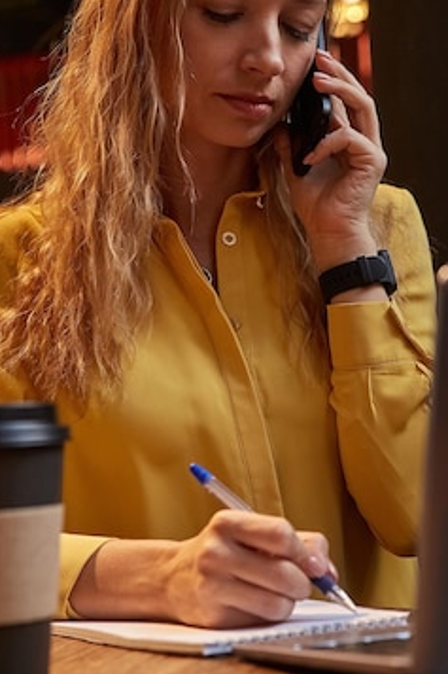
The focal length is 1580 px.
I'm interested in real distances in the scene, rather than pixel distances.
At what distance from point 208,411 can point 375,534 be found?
0.27 meters

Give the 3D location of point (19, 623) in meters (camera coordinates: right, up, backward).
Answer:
(-0.14, -0.20, -1.09)

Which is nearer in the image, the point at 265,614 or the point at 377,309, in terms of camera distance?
the point at 265,614

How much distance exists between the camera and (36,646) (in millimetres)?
1120

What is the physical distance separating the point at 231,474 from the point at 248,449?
36mm

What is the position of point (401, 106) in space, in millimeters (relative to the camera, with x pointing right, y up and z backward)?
(291, 376, -2575)

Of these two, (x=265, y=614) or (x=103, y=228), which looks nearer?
(x=265, y=614)

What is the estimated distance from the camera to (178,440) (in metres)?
1.86

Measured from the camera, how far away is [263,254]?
202 cm

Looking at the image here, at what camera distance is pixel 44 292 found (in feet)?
6.19

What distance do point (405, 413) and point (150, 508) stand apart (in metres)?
0.32

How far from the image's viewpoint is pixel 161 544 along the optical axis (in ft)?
4.97

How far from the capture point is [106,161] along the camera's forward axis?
1.97 metres

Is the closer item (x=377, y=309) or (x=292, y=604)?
(x=292, y=604)

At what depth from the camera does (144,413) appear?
1.85 m

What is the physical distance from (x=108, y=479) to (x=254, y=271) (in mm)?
333

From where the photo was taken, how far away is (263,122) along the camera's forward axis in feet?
6.38

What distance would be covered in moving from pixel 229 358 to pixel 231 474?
141 millimetres

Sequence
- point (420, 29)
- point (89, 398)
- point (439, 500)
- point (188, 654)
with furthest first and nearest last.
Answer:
point (420, 29), point (89, 398), point (188, 654), point (439, 500)

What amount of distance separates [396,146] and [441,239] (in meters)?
0.20

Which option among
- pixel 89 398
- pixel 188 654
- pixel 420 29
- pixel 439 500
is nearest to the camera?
pixel 439 500

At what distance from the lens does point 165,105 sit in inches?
78.0

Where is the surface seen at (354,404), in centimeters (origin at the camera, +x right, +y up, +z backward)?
(16, -8, -188)
